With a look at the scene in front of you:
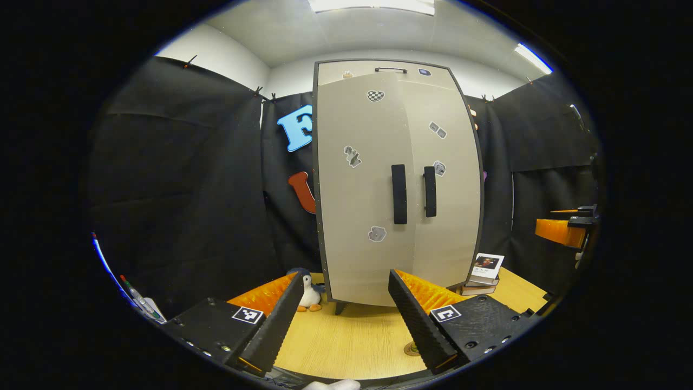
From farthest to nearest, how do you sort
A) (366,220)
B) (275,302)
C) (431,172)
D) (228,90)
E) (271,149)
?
(271,149) → (228,90) → (366,220) → (431,172) → (275,302)

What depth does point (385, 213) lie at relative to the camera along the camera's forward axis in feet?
1.36

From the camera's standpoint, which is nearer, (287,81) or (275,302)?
(275,302)

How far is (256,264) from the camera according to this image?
893mm

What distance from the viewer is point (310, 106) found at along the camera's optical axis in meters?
1.01

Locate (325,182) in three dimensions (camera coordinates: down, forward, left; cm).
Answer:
(-4.7, 46.4, 6.6)

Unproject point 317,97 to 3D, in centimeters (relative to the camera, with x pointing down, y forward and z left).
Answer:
(-35.2, 44.7, 10.0)

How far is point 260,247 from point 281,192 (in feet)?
1.41

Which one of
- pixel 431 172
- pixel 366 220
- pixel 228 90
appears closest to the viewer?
pixel 431 172

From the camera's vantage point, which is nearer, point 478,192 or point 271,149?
point 478,192

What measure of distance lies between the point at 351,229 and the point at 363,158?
0.21 meters

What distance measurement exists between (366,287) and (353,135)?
49.3 centimetres

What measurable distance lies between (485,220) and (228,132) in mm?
1733

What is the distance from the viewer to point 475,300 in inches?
2.52

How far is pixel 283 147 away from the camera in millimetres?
1064

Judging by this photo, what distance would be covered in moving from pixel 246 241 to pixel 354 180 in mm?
802

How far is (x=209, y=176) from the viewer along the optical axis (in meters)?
0.62

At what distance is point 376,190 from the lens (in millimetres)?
414

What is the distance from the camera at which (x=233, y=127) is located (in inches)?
28.47

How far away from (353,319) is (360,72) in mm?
1032

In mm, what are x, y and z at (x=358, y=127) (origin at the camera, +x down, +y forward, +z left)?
(-201, 406, -20)

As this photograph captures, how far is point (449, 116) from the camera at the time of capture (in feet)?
1.27

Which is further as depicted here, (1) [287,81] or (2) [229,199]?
(1) [287,81]
